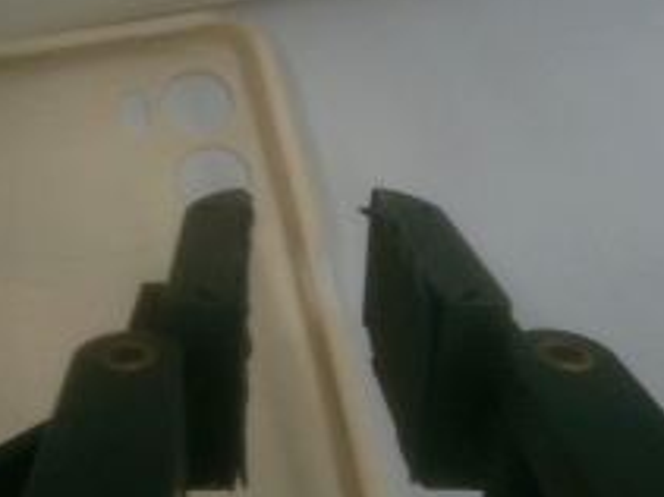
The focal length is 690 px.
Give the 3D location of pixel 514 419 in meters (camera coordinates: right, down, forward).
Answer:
(0.018, 0.017, 0.072)

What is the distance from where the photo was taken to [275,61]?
17.1 centimetres

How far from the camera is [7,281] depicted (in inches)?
5.69

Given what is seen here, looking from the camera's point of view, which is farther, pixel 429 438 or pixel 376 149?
pixel 376 149

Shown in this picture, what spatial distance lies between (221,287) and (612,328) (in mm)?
117

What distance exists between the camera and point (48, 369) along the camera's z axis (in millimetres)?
141

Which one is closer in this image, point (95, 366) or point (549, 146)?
point (95, 366)

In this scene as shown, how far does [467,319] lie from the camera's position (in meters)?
0.077

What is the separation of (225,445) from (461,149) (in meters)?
0.116

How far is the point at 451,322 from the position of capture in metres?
0.078

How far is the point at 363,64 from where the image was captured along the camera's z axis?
6.96 inches

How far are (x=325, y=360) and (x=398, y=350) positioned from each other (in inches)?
2.46

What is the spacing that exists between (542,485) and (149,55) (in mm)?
139

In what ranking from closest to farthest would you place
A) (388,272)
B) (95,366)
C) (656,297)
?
(95,366), (388,272), (656,297)

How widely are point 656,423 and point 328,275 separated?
96 mm

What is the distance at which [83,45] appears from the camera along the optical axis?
15.9 centimetres

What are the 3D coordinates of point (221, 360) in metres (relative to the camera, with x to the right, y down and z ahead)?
(-0.012, 0.012, 0.075)

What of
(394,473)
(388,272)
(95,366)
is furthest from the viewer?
(394,473)

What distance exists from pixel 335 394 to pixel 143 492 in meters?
0.097

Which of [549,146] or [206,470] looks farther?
[549,146]

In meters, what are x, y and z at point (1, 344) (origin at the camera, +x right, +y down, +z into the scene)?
(-0.071, 0.021, 0.140)

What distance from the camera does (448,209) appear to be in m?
0.168

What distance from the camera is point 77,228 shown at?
0.151 m
